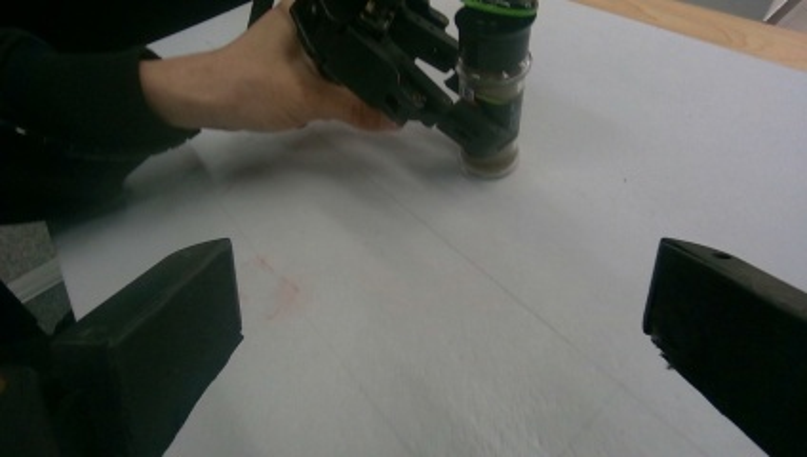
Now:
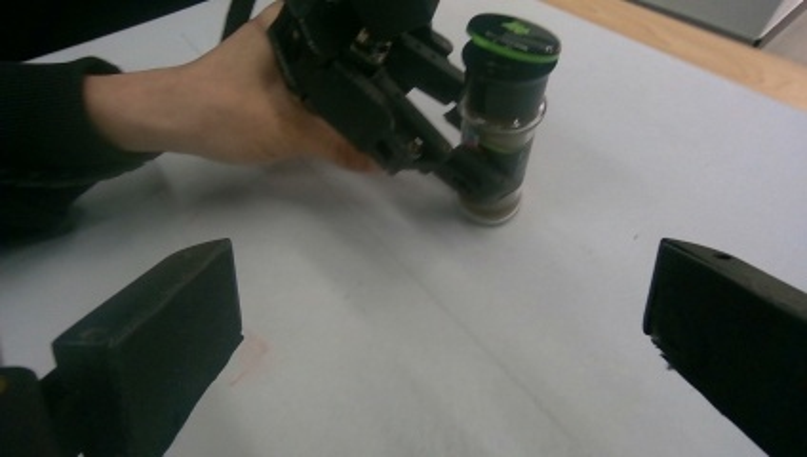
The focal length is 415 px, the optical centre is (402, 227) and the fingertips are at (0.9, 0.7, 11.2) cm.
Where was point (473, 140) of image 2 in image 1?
[470, 95]
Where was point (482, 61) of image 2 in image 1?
[472, 21]
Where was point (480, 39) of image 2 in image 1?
[469, 1]
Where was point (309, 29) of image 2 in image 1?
[325, 1]
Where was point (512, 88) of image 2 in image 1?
[499, 41]
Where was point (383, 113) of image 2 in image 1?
[389, 68]
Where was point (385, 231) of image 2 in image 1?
[397, 189]
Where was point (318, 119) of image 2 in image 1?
[336, 85]
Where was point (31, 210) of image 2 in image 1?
[94, 184]
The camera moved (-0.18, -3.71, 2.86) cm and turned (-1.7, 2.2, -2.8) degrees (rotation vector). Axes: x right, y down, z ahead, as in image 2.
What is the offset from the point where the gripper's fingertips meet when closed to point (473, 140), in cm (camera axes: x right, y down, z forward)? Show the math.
Same point in image 1: (470, 95)
Lens distortion: small
Corrected for the turn = (470, 95) rotated by (1.7, -2.2, 2.8) degrees = (461, 85)
Parallax in y = 85 - 140 = -55 px
Pixels from centre = 85 - 227 = -142 px
Depth = (focal length × move down - pixels from centre × move ahead) / parallax = (415 × (-3.71) - (-142) × 2.86) / (-55) = (-1539.65 - (-406.12)) / (-55) = -1133.53 / (-55) = 20.6 cm
Right of the camera = (x - centre x) × depth / focal length = (473 - 402) × 20.6 / 415 = 3.5 cm
Down from the camera = (y - centre y) × depth / focal length = (140 - 227) × 20.6 / 415 = -4.3 cm
From the fingertips = (right, down, depth) - fingertips = (3.5, -4.3, 20.6) - (0.9, 0.7, 11.2) = (2.6, -5.0, 9.4) cm
Is that point where the fingertips would close? no
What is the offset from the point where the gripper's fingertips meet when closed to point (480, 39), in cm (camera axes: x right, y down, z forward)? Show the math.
Same point in image 1: (469, 1)
Lens distortion: small
Corrected for the turn = (469, 1) rotated by (1.7, -2.2, 2.8) degrees = (465, -11)
Parallax in y = -11 - 39 = -50 px
Pixels from centre = -11 - 227 = -238 px
Depth = (focal length × move down - pixels from centre × move ahead) / parallax = (415 × (-3.71) - (-238) × 2.86) / (-50) = (-1539.65 - (-680.68)) / (-50) = -858.97 / (-50) = 17.2 cm
Right of the camera = (x - centre x) × depth / focal length = (480 - 402) × 17.2 / 415 = 3.2 cm
Down from the camera = (y - centre y) × depth / focal length = (39 - 227) × 17.2 / 415 = -7.8 cm
From the fingertips = (right, down, depth) - fingertips = (3.2, -7.8, 17.2) - (0.9, 0.7, 11.2) = (2.3, -8.5, 6.0) cm
Is that point where the fingertips would close? no
